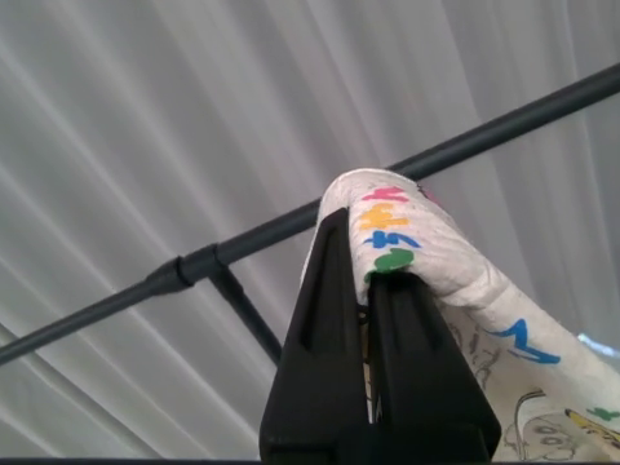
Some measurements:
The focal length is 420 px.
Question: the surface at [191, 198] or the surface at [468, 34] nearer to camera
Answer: The surface at [468, 34], I think.

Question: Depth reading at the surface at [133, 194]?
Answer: About 105.7 cm from the camera.

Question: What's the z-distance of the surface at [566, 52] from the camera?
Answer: That's 90.0 cm.

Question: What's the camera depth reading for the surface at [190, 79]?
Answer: Its depth is about 92.6 cm.

